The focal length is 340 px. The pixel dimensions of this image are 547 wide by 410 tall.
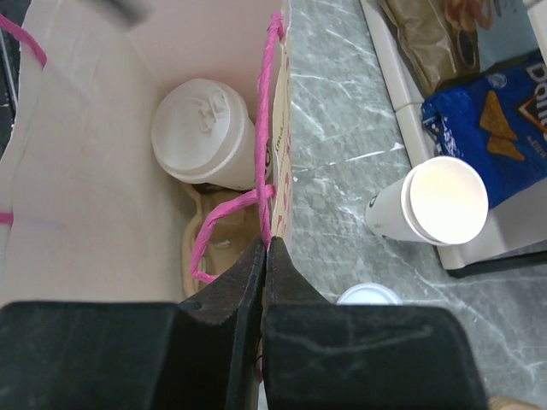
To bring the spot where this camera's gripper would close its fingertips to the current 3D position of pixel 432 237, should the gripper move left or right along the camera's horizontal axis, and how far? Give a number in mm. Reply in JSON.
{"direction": "right", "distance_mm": 153}

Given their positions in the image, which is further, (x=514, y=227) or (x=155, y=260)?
(x=514, y=227)

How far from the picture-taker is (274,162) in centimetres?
14.2

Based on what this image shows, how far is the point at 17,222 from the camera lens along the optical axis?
0.159 m

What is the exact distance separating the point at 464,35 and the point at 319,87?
206mm

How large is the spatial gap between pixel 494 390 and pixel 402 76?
442mm

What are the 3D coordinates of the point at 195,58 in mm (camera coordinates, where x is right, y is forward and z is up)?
(-67, 263, 114)

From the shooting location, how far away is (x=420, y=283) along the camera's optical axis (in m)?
0.447

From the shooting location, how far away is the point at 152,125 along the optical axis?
0.282 m

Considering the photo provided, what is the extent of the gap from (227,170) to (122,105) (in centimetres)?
9.2

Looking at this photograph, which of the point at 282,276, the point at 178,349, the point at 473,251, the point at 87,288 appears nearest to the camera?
the point at 178,349

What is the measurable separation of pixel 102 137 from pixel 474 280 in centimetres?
48.4

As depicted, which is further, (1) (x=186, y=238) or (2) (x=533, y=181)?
(2) (x=533, y=181)

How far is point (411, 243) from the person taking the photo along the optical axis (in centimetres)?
45.4

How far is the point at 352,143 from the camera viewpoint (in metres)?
0.460

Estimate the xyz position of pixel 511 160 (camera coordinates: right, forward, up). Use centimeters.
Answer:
(30.5, 43.9, 5.7)

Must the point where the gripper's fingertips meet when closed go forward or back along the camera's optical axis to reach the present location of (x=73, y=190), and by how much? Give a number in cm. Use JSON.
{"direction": "forward", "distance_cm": 5.0}

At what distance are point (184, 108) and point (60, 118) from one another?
0.103 m

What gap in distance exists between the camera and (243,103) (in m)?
0.274

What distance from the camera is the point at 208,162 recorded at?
0.867ft

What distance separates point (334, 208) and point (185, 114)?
0.769ft

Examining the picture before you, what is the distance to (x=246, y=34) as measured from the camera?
0.240 meters

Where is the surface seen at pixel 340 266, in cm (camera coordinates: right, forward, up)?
(7.7, 42.6, -8.1)

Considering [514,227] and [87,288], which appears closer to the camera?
[87,288]

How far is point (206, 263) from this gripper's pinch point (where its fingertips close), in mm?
227

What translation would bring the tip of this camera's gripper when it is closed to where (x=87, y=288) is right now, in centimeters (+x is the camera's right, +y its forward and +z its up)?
(-11.3, 5.7, -3.4)

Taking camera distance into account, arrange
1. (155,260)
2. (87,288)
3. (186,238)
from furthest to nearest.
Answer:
1. (186,238)
2. (155,260)
3. (87,288)
